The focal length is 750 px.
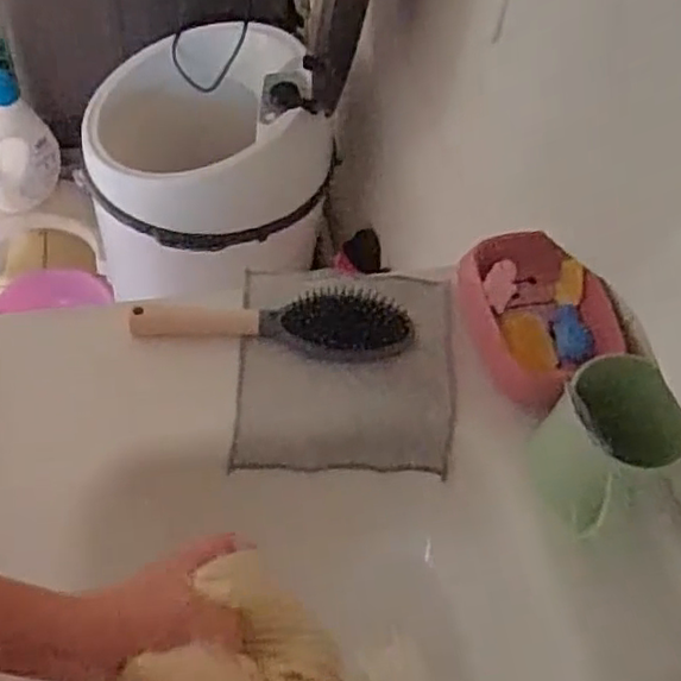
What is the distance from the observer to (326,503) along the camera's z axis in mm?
639

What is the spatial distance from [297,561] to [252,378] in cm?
16.0

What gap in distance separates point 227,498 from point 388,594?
0.151 meters

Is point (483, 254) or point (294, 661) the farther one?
point (483, 254)

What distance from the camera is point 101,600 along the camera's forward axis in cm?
41.4

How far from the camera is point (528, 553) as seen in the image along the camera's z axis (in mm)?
608

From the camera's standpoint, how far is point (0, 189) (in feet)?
4.779

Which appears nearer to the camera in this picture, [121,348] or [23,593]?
[23,593]

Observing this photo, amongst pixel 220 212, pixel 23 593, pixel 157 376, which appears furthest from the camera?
pixel 220 212

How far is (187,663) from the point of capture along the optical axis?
1.314 feet

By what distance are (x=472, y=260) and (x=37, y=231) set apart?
115.5 cm

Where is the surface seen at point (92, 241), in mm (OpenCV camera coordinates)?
(-521, -207, 1533)

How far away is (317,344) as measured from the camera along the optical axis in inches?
24.26

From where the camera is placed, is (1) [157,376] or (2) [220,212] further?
(2) [220,212]

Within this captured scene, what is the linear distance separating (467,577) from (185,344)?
29.3cm

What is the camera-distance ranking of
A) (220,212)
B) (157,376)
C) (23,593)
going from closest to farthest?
(23,593), (157,376), (220,212)

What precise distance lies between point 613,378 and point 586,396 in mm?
20

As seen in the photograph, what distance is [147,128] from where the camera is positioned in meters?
1.286

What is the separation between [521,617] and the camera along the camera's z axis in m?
0.597

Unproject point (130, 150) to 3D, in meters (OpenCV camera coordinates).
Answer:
(-0.377, -0.340, 1.311)

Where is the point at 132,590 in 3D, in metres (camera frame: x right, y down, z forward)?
(-0.119, 0.141, 0.423)

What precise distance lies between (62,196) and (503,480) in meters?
1.209

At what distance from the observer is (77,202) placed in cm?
154.3
